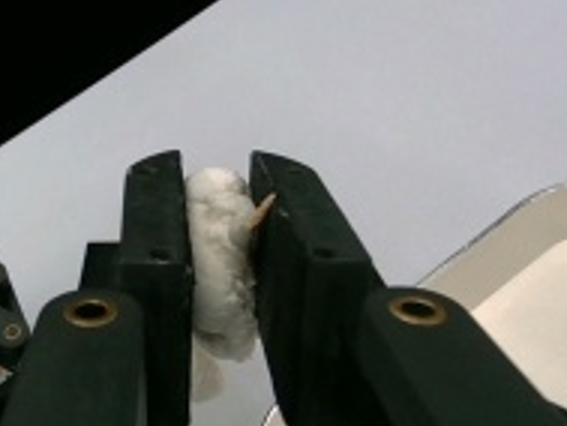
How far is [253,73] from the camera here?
39.8 cm

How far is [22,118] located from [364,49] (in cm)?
88.2

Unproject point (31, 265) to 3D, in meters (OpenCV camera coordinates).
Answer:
(-0.138, 0.030, 0.344)

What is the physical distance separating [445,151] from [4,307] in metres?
0.19

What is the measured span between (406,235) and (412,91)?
0.09 meters

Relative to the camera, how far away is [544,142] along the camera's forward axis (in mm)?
272

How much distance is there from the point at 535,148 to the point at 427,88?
0.222 ft

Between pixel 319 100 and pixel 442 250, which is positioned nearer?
pixel 442 250

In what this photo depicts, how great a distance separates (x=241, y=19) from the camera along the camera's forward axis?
0.46 metres

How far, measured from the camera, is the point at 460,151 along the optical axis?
0.938 ft

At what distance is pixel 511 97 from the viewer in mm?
298

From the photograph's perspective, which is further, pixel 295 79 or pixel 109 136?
pixel 109 136

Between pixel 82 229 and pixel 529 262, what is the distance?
0.22 m

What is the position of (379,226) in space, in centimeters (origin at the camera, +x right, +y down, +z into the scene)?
(3.7, 0.5, 27.3)

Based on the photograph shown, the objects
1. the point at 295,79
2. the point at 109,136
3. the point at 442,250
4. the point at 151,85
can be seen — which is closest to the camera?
the point at 442,250

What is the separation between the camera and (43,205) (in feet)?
1.26

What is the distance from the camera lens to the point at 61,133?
44.4cm

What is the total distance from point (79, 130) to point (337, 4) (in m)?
0.19

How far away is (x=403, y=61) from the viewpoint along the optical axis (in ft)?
1.14

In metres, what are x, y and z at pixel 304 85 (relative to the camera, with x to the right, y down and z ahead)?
(0.011, -0.071, 0.367)

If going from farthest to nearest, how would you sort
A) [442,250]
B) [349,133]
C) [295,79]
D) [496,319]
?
1. [295,79]
2. [349,133]
3. [442,250]
4. [496,319]

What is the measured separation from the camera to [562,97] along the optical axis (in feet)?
0.94
